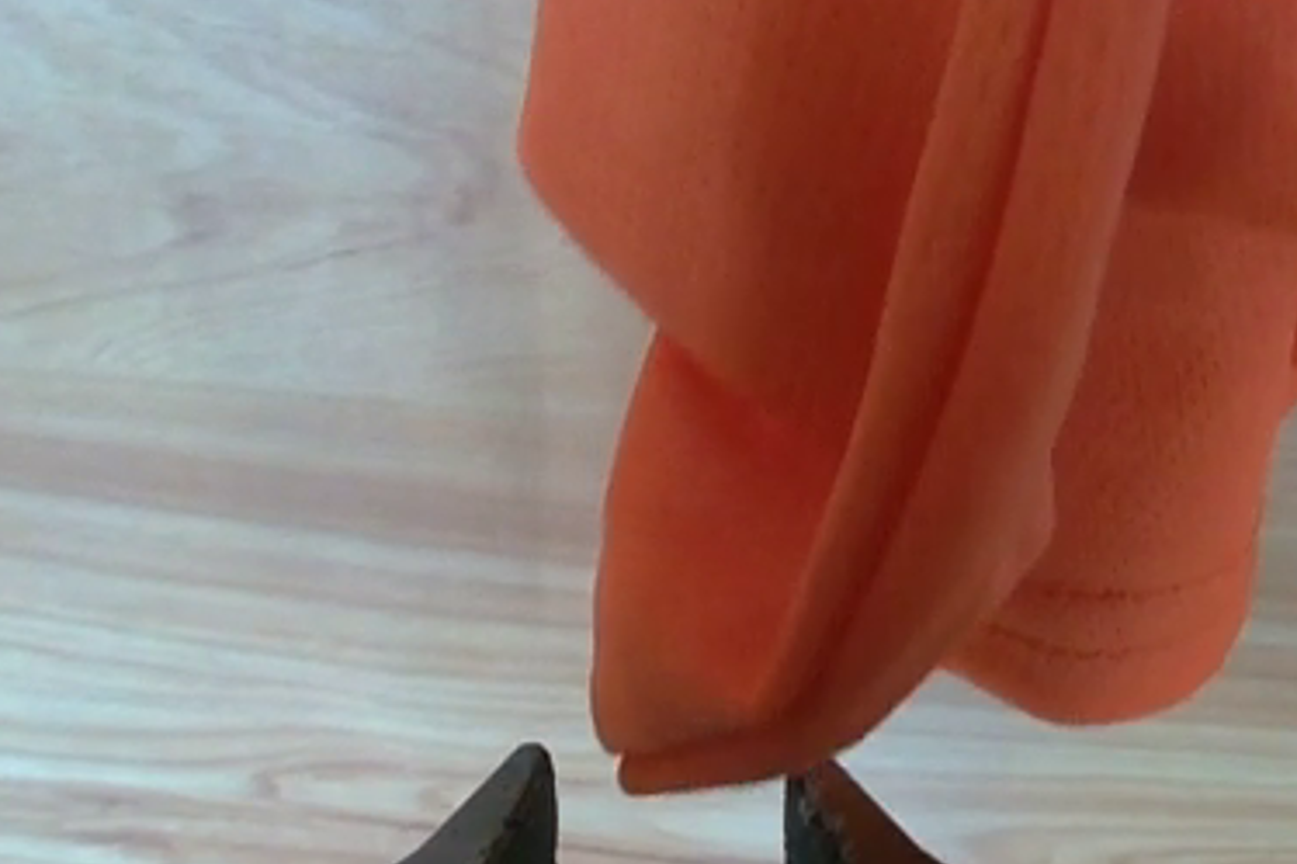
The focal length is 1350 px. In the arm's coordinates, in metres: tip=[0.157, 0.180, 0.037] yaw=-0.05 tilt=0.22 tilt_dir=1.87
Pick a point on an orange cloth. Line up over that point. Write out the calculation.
Orange cloth: pixel (1010, 130)
Spot straight below the gripper: (688, 650)
Offset right in the image ≈ 0.023 m
Offset up in the image ≈ 0.081 m
Image right, in the arm's axes = (cos(yaw), sin(yaw)) = (cos(-0.05), sin(-0.05)) = (0.999, -0.050)
Image up, in the arm's axes = (-sin(yaw), cos(yaw)) = (0.050, 0.999)
Move = offset right · image right + offset up · image up = 0.023 · (0.999, -0.050) + 0.081 · (0.050, 0.999) = (0.027, 0.080) m
Target = tip + move = (0.157, 0.180) + (0.027, 0.080) = (0.184, 0.260) m
Distance to move = √(0.027² + 0.080²) = 0.084 m
Lined up before moving (within 0.02 m)? 0.084 ≥ 0.02, so no
